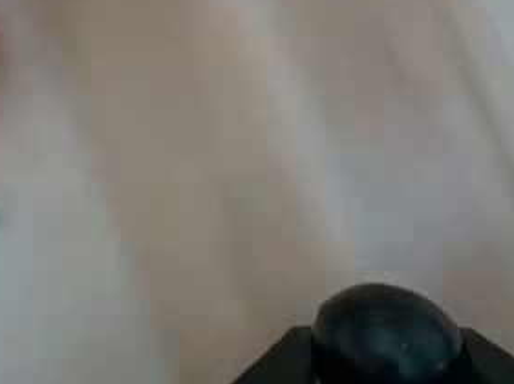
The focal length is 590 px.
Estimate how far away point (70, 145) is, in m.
0.116
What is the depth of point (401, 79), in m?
0.120
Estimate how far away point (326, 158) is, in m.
0.118
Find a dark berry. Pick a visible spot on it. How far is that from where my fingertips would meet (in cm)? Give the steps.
Where the fingertips would meet: at (385, 350), depth ≈ 10.9 cm
Dark berry: at (385, 355), depth ≈ 8.9 cm
Ahead = object depth - fingertip depth = 8.9 - 10.9 = -2.0 cm
Right of the fingertips ≈ -0.2 cm
Down from the fingertips ≈ -0.3 cm
Distance = sqrt(ahead^2 + right^2 + down^2) = sqrt((-2.0)^2 + (-0.2)^2 + (-0.3)^2) = 2.0 cm
